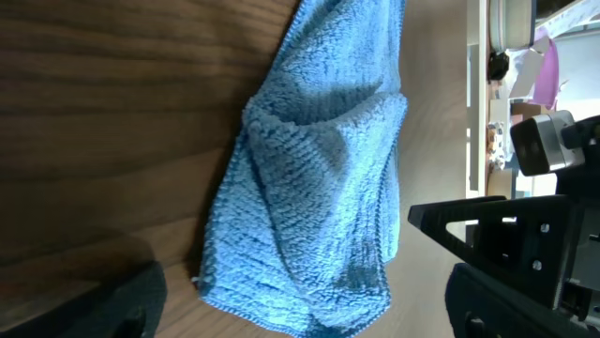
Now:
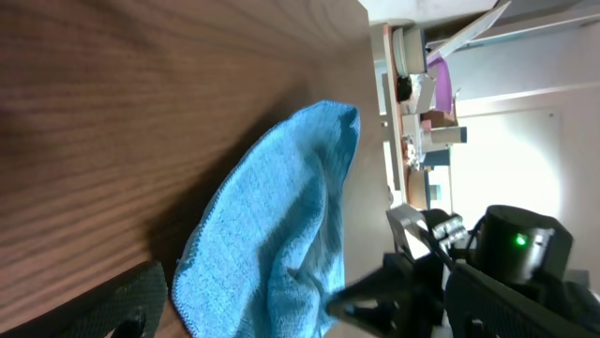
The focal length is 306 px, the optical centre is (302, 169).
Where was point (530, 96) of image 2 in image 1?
out of view
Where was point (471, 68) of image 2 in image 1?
[581, 61]
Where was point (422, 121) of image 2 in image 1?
[512, 114]
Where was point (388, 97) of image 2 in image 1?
[476, 73]
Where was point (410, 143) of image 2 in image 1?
[498, 133]
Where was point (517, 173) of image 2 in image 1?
out of view
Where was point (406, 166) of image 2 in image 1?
[488, 162]
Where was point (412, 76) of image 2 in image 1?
[511, 53]
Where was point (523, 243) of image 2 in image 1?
out of view
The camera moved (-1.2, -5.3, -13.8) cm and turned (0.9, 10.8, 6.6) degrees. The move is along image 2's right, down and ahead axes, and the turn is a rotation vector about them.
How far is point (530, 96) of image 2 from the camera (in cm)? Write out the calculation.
Match in image 1: out of view, so can't triangulate
Depth by eye ≈ 283.2 cm
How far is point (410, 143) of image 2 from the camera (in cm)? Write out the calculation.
Match in image 1: (498, 133)
Lens distortion: small
Without the rotation = (498, 133) rotated by (-0.9, -10.8, -6.6) degrees = (420, 124)
Disparity in y = 124 − 143 = -19 px
Pixels from centre = 124 − 169 = -45 px
Depth = (focal length × move down − pixels from centre × move ahead) ÷ disparity = (306 × (-5.3) − (-45) × (-13.8)) ÷ (-19) = (-1621.8 − 621) ÷ (-19) = -2242.8 ÷ (-19) = 118.0 cm
